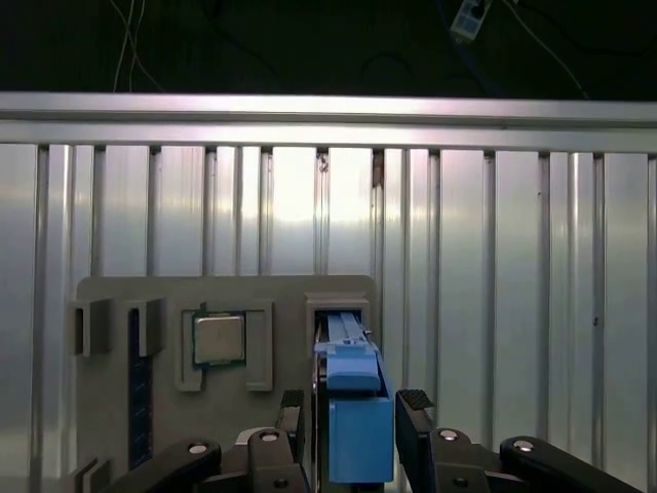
- Who's farther from the camera here, the disk at (357, 417) or the grey holder at (267, 293)?
- the grey holder
- What distance separates the point at (278, 202) from the camera?
- ~29.1 cm
- How far is the point at (606, 48) from where the picture was taken?
- ~113.9 cm
